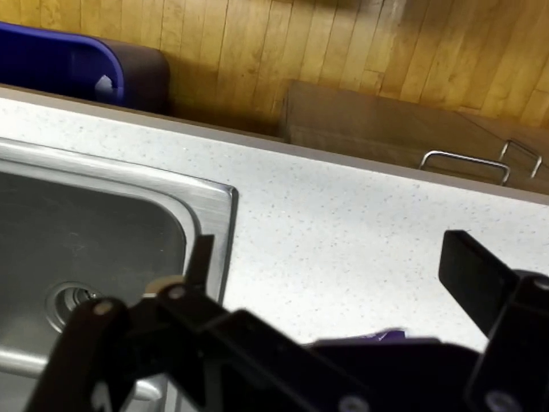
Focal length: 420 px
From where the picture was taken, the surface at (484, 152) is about 73 cm away.
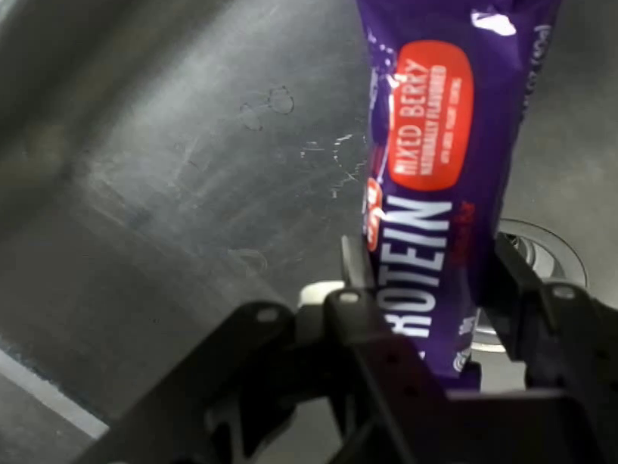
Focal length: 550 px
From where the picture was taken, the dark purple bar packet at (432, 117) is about 12 cm away.
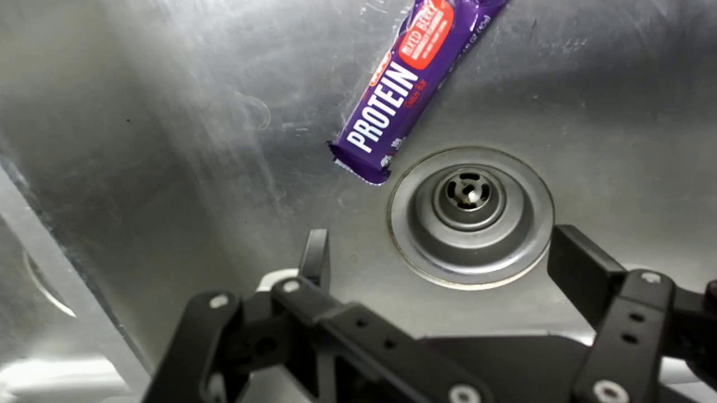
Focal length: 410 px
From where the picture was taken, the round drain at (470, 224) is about 32 cm away.
